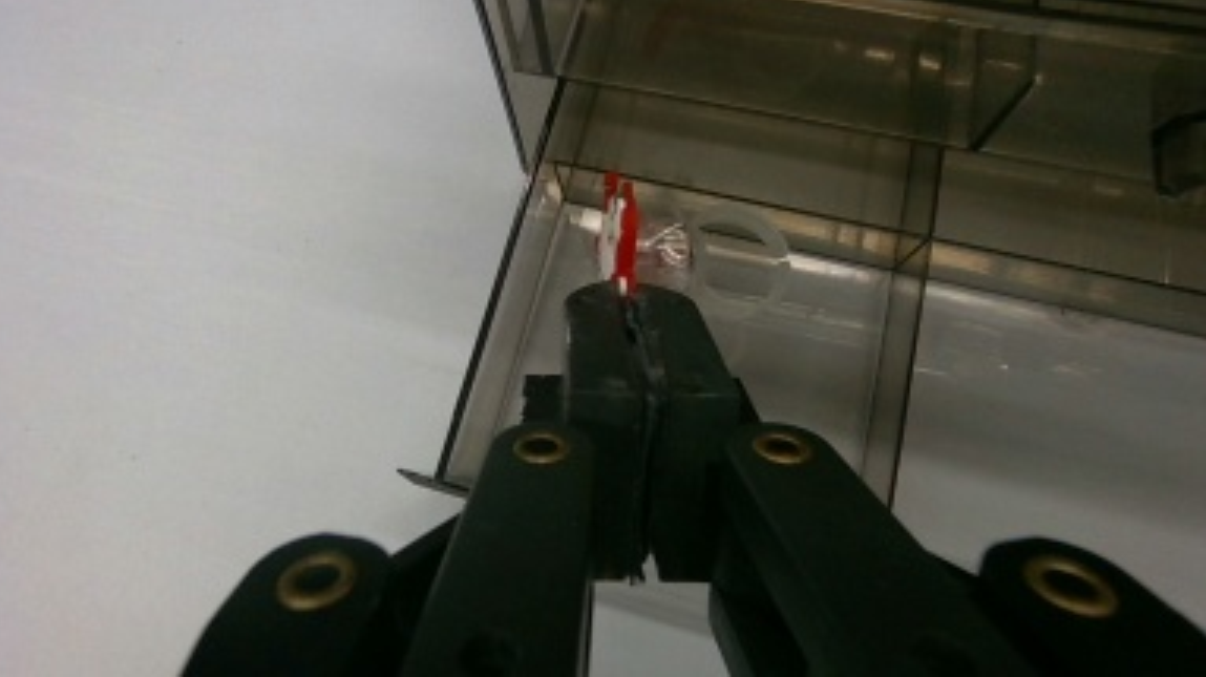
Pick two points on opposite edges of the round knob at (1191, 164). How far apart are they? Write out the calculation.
Actual size ≈ 1.1 cm
Opposite edges: (1191, 111), (1191, 199)
Apparent size = 199 − 111 = 88 px
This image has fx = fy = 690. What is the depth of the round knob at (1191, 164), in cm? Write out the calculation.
Depth = focal length × actual size ÷ apparent size = 690 × 1.1 ÷ 88 = 8.6 cm
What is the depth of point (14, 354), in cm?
15.9
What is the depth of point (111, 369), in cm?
15.5
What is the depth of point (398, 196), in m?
0.16
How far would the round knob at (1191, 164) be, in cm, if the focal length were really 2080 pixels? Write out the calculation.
Depth = focal length × actual size ÷ apparent size = 2080 × 1.1 ÷ 88 = 26.0 cm
